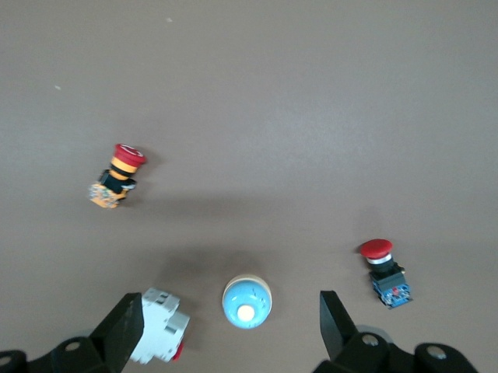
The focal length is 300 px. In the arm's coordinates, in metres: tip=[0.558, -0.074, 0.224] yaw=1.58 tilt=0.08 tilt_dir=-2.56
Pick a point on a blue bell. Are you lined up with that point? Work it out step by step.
Blue bell: pixel (247, 301)
Where the gripper would land: (247, 224)
Offset right in the picture ~ 0.000 m
Offset up in the picture ~ -0.089 m
Picture right, in the arm's axes = (cos(yaw), sin(yaw)) = (cos(1.58), sin(1.58)) = (-0.009, 1.000)
Picture up, in the arm's axes = (-sin(yaw), cos(yaw)) = (-1.000, -0.009)
Move = offset right * picture right + offset up * picture up = 0.000 * (-0.009, 1.000) + (-0.089) * (-1.000, -0.009) = (0.089, 0.001) m
Target = tip + move = (0.558, -0.074) + (0.089, 0.001) = (0.647, -0.073) m
Distance to move = sqrt(0.089**2 + 0.001**2) = 0.089 m
Lined up (within 0.02 m)? 0.089 >= 0.02, so no
